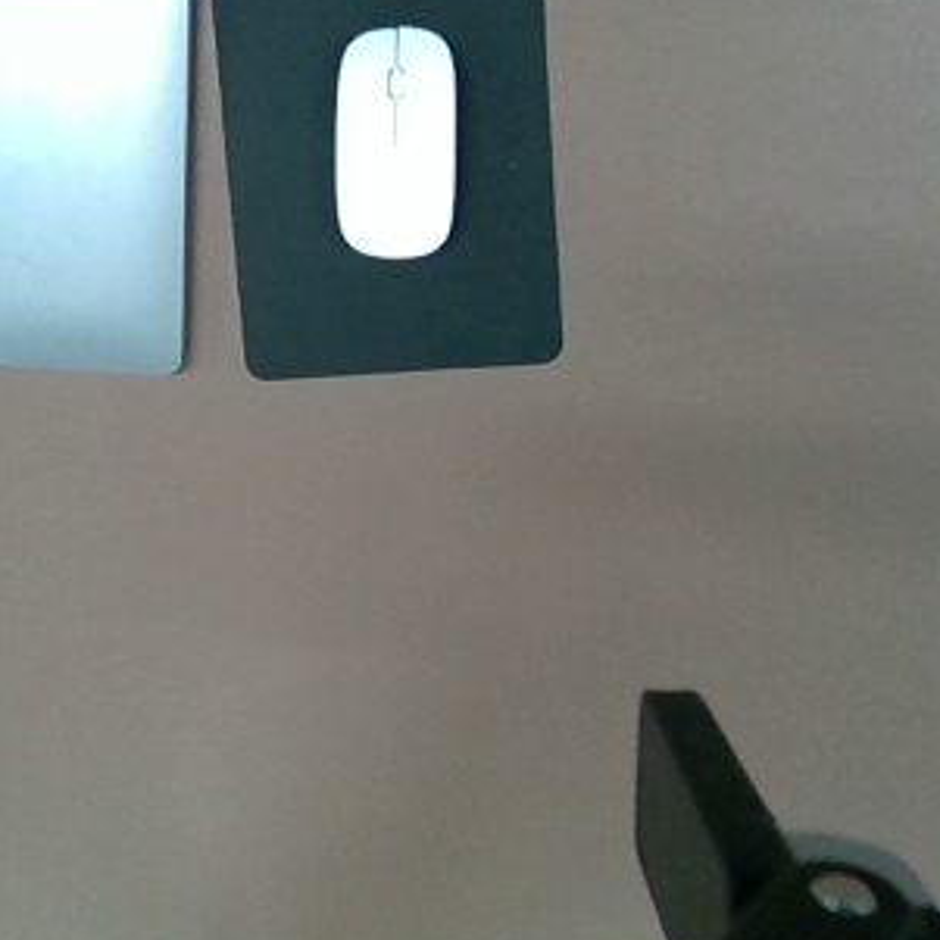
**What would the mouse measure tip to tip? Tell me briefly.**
The maximum extent of the mouse is roughly 11.2 cm.

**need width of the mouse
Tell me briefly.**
The mouse is roughly 5.8 cm across.

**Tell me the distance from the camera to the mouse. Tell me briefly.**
The mouse sits 59.5 cm from the camera.

